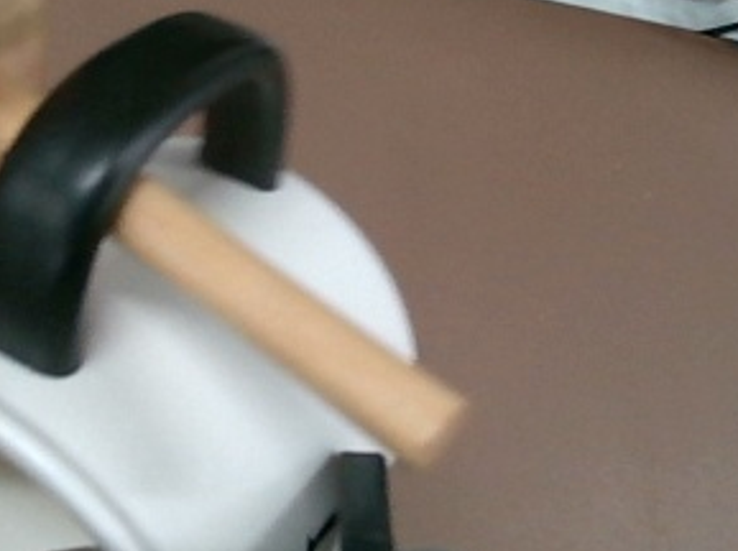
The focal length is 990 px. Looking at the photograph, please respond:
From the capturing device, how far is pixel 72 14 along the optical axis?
0.479m

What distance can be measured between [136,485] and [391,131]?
15.57 inches

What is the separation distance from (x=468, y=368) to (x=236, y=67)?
35.9 cm

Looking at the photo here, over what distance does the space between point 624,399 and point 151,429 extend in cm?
40.2

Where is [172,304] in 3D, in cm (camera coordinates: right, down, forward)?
(-3.1, 0.5, 15.7)

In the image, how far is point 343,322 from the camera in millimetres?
143

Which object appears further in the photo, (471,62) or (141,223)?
(471,62)

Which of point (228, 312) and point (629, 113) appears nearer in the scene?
point (228, 312)

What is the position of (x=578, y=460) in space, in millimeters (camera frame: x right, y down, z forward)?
(100, 88, 492)

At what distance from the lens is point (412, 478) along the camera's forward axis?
46.4cm

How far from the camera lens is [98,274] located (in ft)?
0.498

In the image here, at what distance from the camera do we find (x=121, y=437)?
13.7 centimetres

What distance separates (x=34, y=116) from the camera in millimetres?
126

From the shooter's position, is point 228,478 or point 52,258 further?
point 228,478

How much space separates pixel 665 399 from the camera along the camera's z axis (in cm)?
51.5

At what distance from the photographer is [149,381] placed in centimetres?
14.6

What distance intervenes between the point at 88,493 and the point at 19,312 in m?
0.025

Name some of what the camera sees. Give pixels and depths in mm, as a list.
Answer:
- cup (146, 442): 140 mm
